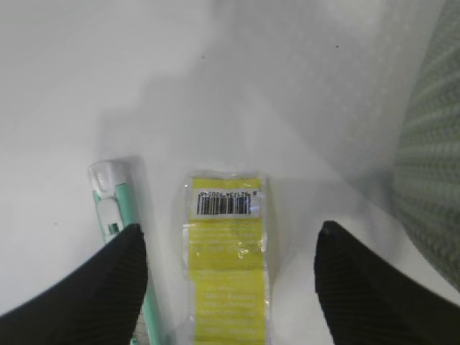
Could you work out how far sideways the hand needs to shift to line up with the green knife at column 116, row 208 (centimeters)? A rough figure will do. 5 centimeters to the left
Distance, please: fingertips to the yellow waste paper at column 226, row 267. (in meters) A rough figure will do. 0.04 meters
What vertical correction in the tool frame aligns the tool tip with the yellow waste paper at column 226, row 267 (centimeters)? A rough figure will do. 4 centimeters down
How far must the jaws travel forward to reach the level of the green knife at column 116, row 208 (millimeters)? 40 millimeters
